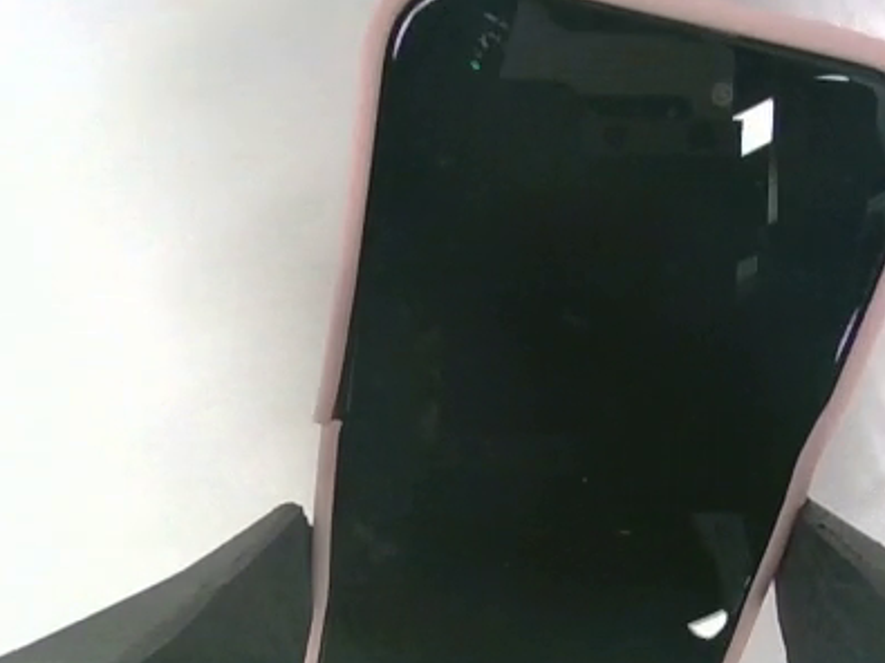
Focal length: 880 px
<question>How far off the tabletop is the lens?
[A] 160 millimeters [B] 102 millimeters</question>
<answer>[A]</answer>
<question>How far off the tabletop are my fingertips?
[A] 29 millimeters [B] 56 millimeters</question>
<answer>[A]</answer>
